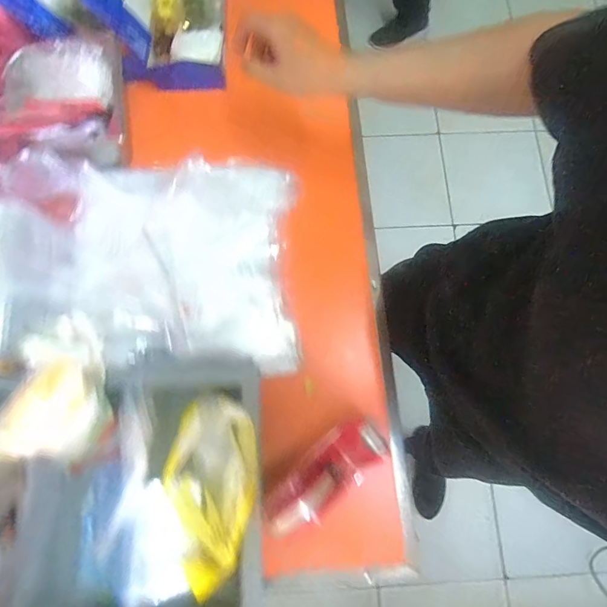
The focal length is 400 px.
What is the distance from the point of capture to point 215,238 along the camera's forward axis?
529 mm

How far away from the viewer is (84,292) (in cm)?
47.1

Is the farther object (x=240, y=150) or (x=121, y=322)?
(x=240, y=150)

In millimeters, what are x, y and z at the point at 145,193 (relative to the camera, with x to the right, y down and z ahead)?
(-208, -145, 523)

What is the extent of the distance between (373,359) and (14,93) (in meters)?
0.589

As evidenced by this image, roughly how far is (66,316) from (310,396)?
11.52 inches

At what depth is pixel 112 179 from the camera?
52.0cm

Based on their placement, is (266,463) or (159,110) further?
(159,110)

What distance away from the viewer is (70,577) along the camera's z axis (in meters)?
0.402

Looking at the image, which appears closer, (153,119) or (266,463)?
(266,463)

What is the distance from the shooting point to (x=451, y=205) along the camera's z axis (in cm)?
135.9

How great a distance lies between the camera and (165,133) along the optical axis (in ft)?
2.372

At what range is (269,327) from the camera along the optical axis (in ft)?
1.739

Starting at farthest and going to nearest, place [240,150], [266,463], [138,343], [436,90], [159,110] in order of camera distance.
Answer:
[240,150] → [159,110] → [138,343] → [266,463] → [436,90]

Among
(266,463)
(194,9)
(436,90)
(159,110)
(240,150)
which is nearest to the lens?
(436,90)

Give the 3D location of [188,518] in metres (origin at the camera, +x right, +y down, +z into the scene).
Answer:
(-0.113, 0.212, 0.393)

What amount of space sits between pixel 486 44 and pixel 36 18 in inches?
21.57

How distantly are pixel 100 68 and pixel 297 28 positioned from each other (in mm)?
269

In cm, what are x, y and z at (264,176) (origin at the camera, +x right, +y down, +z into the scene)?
(-5.7, -18.4, 58.0)

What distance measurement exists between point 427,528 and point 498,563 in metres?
0.213

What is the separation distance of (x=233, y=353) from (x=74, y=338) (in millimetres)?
198

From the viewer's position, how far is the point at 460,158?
4.048 ft

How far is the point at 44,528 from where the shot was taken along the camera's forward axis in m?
0.416
